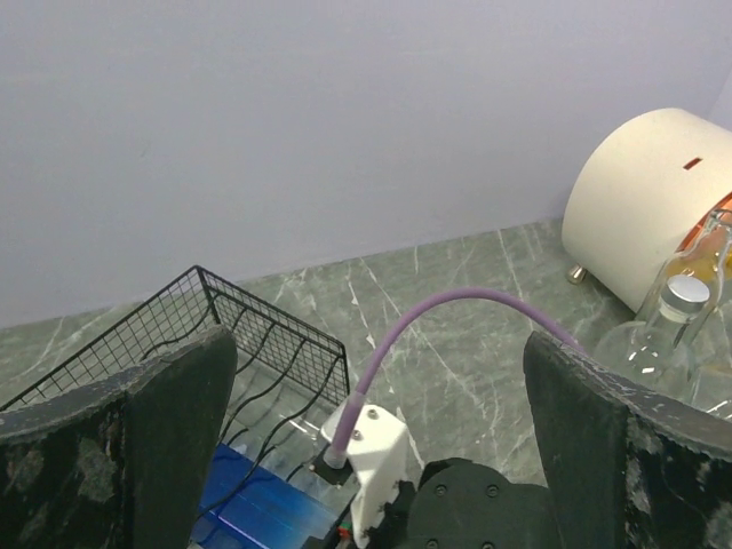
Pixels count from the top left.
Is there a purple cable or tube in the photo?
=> Yes, there is
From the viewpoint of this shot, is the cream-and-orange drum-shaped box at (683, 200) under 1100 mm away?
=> yes
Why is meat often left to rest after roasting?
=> To keep its juices in
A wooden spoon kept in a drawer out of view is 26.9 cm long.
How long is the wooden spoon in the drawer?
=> The wooden spoon is 26.9 cm long.
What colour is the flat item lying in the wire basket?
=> Blue
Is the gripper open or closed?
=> It is open
